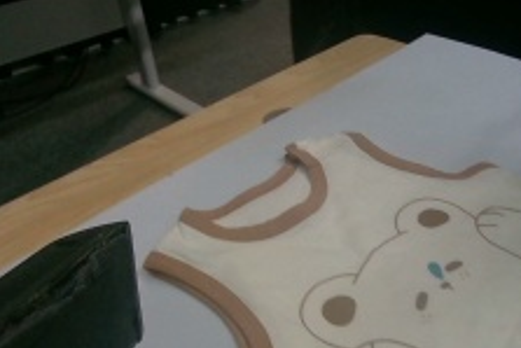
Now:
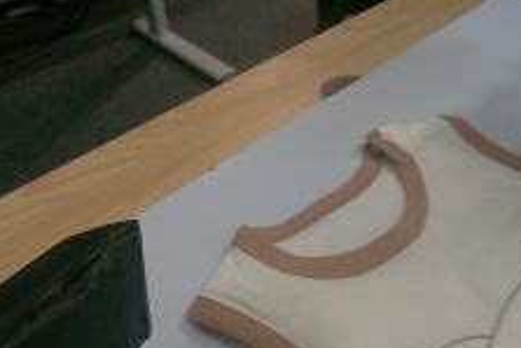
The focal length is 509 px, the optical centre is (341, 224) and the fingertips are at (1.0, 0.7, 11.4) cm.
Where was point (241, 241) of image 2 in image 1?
[186, 218]
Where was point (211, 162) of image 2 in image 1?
[170, 170]
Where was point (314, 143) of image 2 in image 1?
[248, 154]
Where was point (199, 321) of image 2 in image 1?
[151, 267]
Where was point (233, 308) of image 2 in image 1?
[175, 258]
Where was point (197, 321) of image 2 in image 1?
[150, 267]
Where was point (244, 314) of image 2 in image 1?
[182, 262]
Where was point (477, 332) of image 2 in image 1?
[347, 272]
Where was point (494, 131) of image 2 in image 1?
[387, 143]
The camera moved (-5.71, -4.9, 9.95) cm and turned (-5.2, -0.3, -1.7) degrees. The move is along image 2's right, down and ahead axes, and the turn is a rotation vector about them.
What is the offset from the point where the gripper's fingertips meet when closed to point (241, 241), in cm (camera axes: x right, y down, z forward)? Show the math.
Match in image 1: (186, 218)
Lens distortion: small
With the camera's turn undone = (186, 218) rotated by (5.2, 0.3, 1.7) degrees = (189, 167)
Shift in y = 167 - 241 = -74 px
Pixels from centre = 167 - 224 = -57 px
Depth = (focal length * move down - pixels from centre * move ahead) / shift = (509 * (-4.9) - (-57) * 9.95) / (-74) = (-2494.1 - (-567.15)) / (-74) = -1926.95 / (-74) = 26.0 cm
Right of the camera = (x - centre x) * depth / focal length = (241 - 341) * 26.0 / 509 = -5.1 cm
Down from the camera = (y - centre y) * depth / focal length = (241 - 224) * 26.0 / 509 = 0.9 cm
From the fingertips = (right, down, depth) - fingertips = (-5.1, 0.9, 26.0) - (1.0, 0.7, 11.4) = (-6.1, 0.2, 14.6) cm
Between the fingers? no
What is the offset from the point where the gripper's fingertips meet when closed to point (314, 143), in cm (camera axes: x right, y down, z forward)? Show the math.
Match in image 1: (248, 154)
Lens distortion: small
With the camera's turn undone = (248, 154) rotated by (5.2, 0.3, 1.7) degrees = (252, 104)
Shift in x = 252 - 314 = -62 px
Pixels from centre = 252 - 341 = -89 px
Depth = (focal length * move right - pixels from centre * move ahead) / shift = (509 * (-5.71) - (-89) * 9.95) / (-62) = (-2906.39 - (-885.55)) / (-62) = -2020.84 / (-62) = 32.6 cm
Right of the camera = (x - centre x) * depth / focal length = (314 - 341) * 32.6 / 509 = -1.7 cm
Down from the camera = (y - centre y) * depth / focal length = (143 - 224) * 32.6 / 509 = -5.2 cm
From the fingertips = (right, down, depth) - fingertips = (-1.7, -5.2, 32.6) - (1.0, 0.7, 11.4) = (-2.7, -5.9, 21.2) cm
Between the fingers? no
